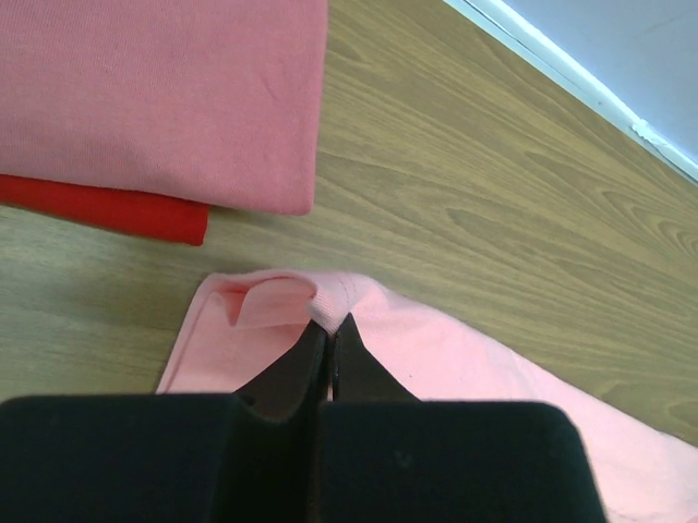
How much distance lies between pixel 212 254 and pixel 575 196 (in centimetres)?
29.1

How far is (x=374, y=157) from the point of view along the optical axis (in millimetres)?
258

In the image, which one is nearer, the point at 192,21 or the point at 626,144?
the point at 192,21

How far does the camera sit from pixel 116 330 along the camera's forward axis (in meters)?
0.191

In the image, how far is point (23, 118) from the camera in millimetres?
133

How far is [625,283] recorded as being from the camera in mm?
376

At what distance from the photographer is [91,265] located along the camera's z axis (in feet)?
0.613

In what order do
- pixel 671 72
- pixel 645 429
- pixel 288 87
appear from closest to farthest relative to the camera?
pixel 288 87 < pixel 671 72 < pixel 645 429

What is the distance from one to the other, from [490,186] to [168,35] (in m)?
0.225

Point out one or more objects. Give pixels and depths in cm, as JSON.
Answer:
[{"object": "white wall strip", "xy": [567, 77], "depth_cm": 34.9}]

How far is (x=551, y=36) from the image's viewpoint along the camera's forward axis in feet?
1.106

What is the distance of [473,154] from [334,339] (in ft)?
0.730

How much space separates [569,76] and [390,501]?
1.335 feet

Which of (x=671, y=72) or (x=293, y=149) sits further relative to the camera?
(x=671, y=72)

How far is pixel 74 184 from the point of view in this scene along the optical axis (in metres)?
0.160

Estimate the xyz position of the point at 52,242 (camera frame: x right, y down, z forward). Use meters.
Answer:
(-0.128, -0.010, 0.181)

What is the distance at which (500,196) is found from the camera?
30.6 cm

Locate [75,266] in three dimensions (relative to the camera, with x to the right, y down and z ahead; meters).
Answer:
(-0.120, 0.000, 0.184)
